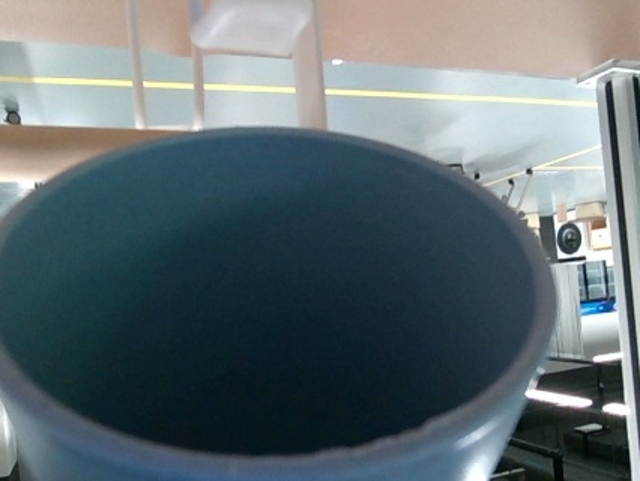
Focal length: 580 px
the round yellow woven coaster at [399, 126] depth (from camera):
Not in the image
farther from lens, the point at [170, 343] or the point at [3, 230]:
The point at [170, 343]
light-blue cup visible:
Yes
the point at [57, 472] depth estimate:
8 centimetres
